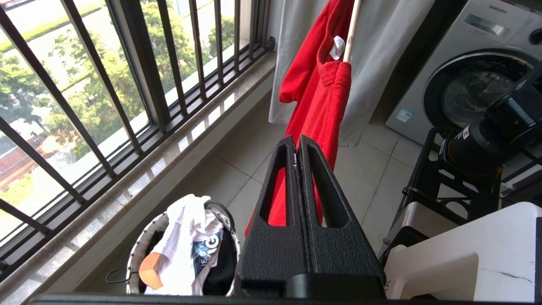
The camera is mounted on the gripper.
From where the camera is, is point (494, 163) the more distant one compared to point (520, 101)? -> Yes.
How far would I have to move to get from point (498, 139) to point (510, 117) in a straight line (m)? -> 0.048
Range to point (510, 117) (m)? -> 0.438
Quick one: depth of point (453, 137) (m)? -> 0.579
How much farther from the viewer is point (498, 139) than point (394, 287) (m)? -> 0.084
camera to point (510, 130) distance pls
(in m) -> 0.440
